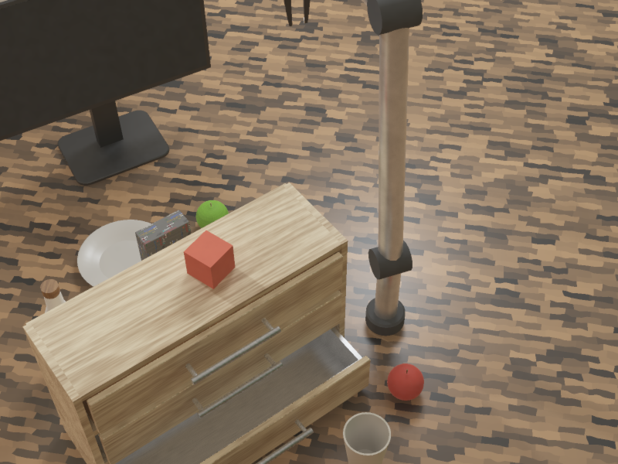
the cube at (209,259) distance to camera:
1.5 m
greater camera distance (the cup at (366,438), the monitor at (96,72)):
the monitor
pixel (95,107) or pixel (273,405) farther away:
pixel (95,107)
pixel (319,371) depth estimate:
1.8 m
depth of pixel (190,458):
1.7 m
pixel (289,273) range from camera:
1.5 m
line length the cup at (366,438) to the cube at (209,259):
0.4 m
